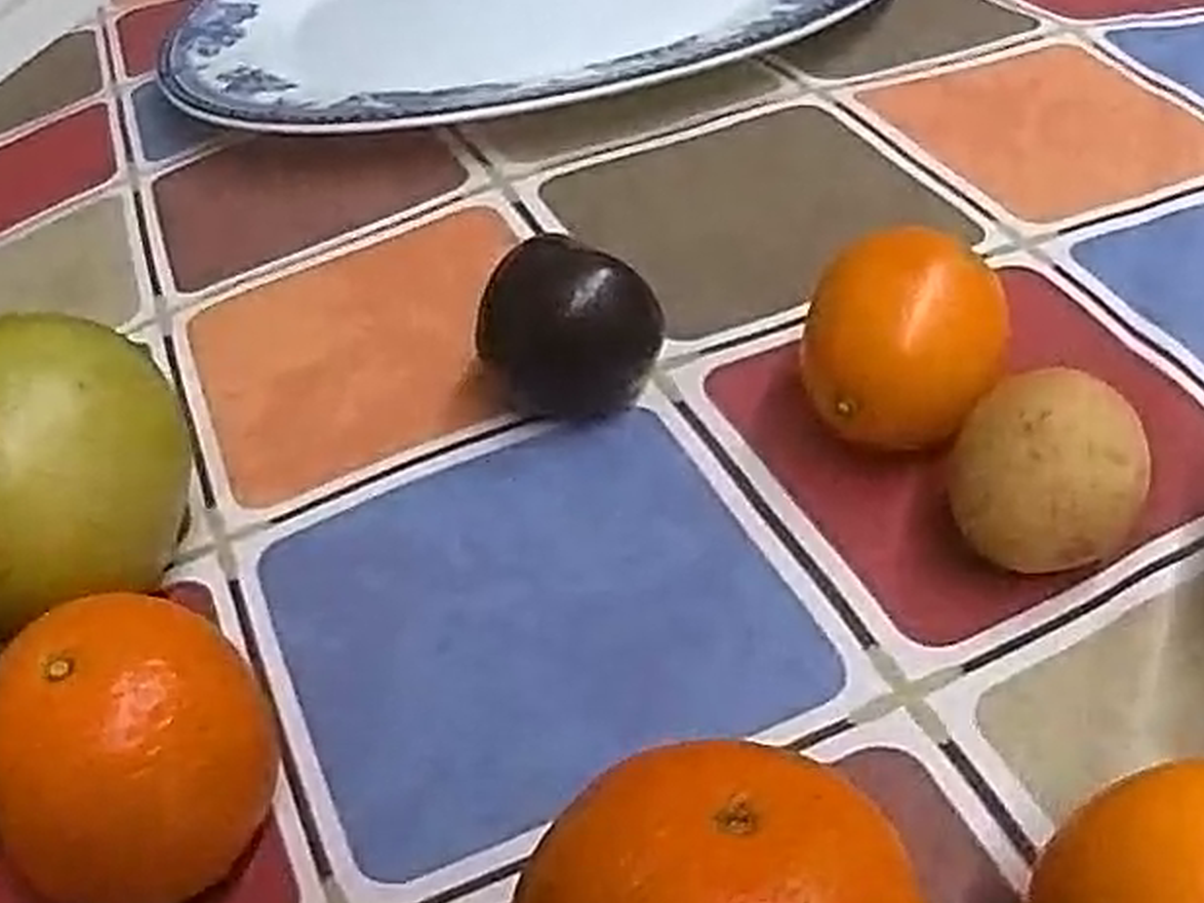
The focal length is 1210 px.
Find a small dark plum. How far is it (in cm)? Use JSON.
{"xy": [570, 326], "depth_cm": 17.5}
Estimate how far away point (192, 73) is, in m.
0.280
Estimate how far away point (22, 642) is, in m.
0.130
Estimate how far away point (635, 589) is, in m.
0.167
